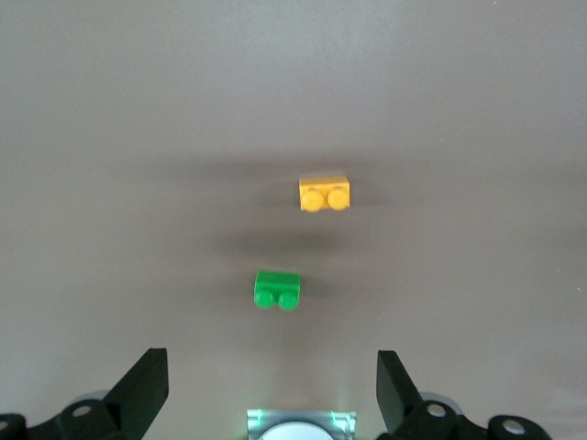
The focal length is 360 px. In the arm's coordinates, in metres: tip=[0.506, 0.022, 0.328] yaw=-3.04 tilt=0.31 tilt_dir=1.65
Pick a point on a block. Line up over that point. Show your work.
Block: pixel (323, 192)
Spot straight below the gripper: (289, 174)
Offset right in the picture ≈ 0.044 m
Offset up in the picture ≈ -0.016 m
Picture right, in the arm's axes = (cos(yaw), sin(yaw)) = (cos(-3.04), sin(-3.04)) = (-0.995, -0.101)
Picture up, in the arm's axes = (-sin(yaw), cos(yaw)) = (0.101, -0.995)
Move = offset right × picture right + offset up × picture up = 0.044 × (-0.995, -0.101) + (-0.016) × (0.101, -0.995) = (-0.045, 0.011) m
Goal = tip + move = (0.506, 0.022) + (-0.045, 0.011) = (0.461, 0.033) m
Length of the move = √((-0.045)² + 0.011²) = 0.046 m
Lined up before moving (within 0.02 m)? 0.046 ≥ 0.02, so no
